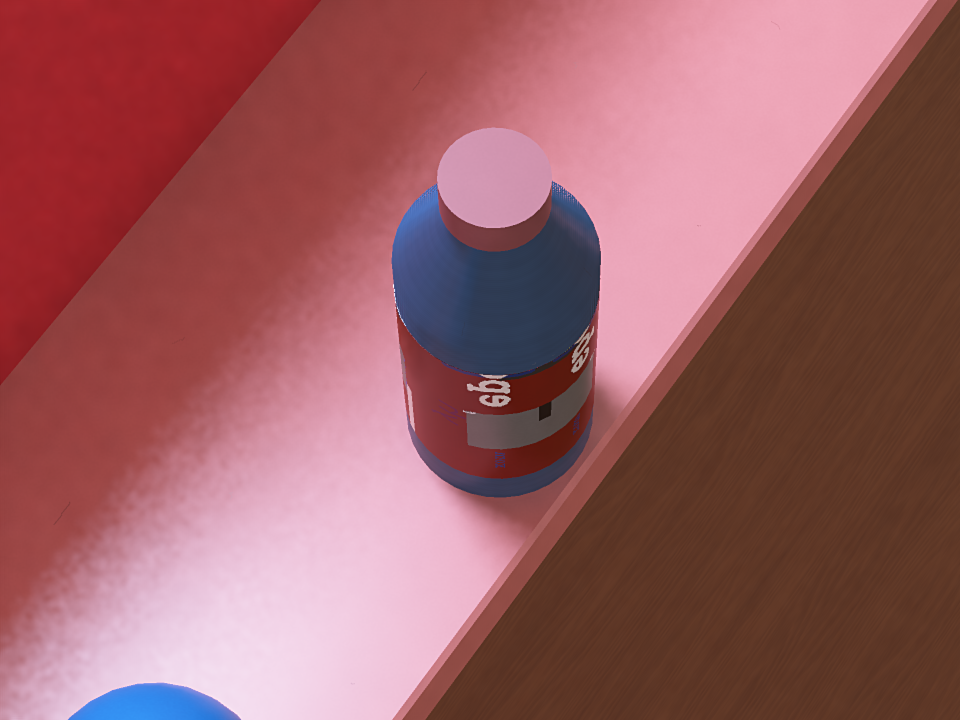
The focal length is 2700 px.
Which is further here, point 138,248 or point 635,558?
point 635,558

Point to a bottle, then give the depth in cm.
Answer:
(497,318), 72.5 cm

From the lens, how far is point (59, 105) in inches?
30.57

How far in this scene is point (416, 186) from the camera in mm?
872

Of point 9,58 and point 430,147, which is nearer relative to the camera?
point 9,58

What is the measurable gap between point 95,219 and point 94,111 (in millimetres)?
51

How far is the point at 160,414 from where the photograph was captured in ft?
2.750

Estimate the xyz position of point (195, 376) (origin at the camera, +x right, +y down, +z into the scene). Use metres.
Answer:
(-0.089, 0.005, 0.844)

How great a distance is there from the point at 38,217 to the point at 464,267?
15.5 centimetres

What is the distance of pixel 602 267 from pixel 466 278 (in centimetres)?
14.5

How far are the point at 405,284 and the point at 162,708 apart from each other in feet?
0.436

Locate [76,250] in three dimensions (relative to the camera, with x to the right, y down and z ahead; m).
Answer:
(-0.125, -0.034, 0.839)

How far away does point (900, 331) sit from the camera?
1741 mm

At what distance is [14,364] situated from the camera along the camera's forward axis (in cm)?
84.4

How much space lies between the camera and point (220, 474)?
82.9 cm

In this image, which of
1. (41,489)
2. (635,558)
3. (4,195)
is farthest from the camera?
(635,558)

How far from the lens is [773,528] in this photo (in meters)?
1.684

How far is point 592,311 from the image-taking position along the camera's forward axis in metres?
0.749
